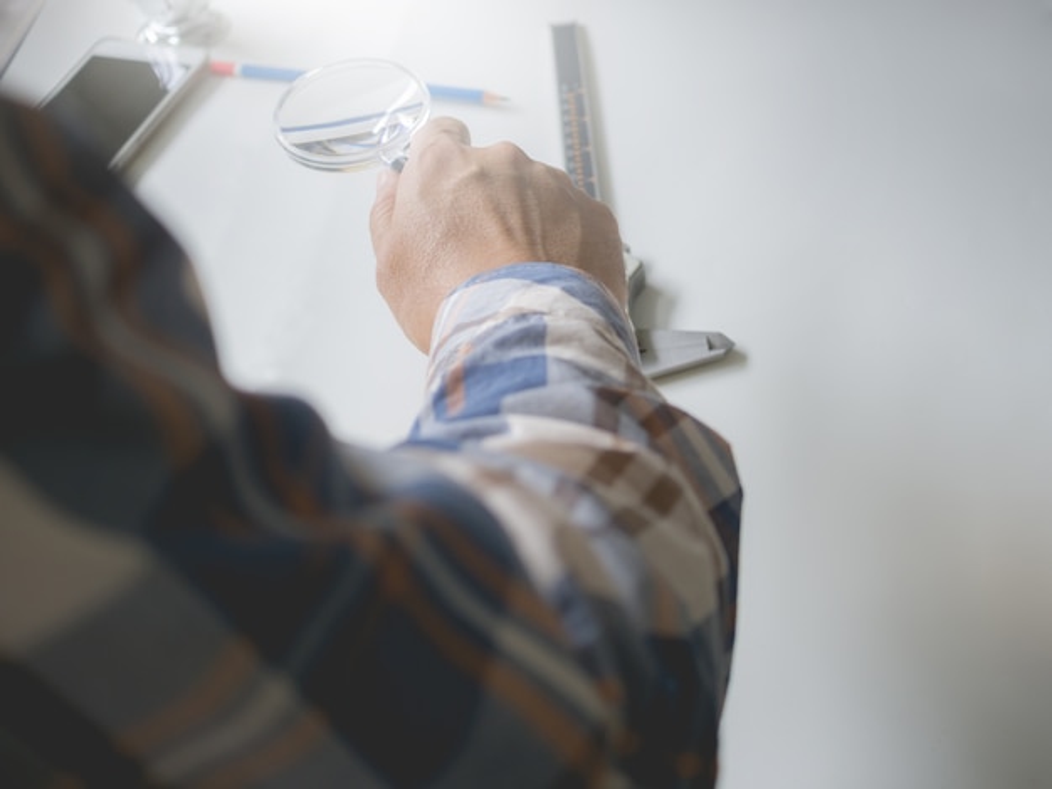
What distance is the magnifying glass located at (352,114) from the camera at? roughly 645 millimeters
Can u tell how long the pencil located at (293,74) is roughly 159 millimeters
